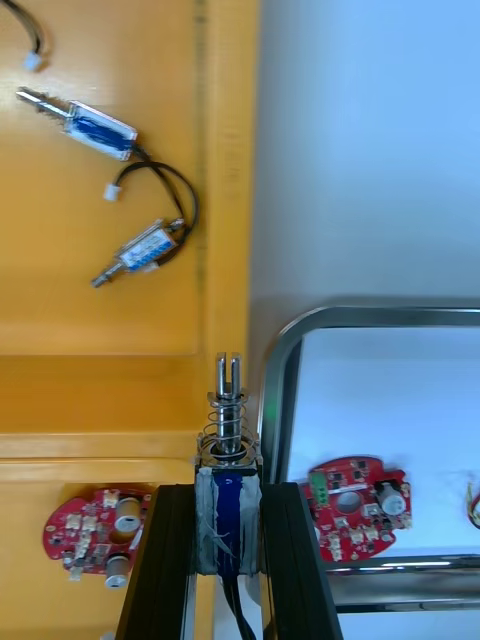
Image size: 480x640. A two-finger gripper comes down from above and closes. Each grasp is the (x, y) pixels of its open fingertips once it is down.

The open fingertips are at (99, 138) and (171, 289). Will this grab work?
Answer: No

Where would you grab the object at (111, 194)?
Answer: [[79, 195], [192, 266]]

